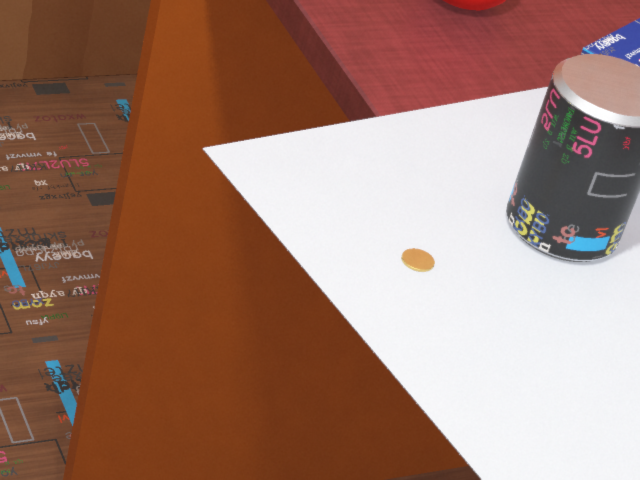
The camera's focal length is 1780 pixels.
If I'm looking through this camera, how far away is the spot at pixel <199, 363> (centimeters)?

180.1 cm

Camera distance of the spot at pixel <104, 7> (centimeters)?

250.5 cm

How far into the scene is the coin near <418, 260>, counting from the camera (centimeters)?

106.5 cm

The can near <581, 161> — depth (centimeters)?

105.5 cm

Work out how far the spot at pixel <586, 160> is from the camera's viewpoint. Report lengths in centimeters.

105.3 cm

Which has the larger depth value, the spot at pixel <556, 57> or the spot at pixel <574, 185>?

the spot at pixel <556, 57>

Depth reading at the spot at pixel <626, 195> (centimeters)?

107.5 cm

